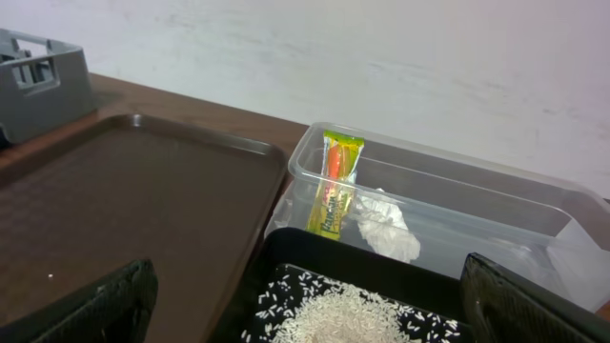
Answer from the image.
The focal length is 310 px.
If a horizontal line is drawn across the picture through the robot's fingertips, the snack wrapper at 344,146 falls above it.
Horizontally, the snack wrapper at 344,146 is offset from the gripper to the right.
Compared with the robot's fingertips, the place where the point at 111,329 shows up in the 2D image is lower.
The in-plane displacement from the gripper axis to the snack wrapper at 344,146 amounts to 5 cm to the right and 5 cm down.
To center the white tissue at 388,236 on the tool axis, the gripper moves 9 cm to the right and 13 cm down.
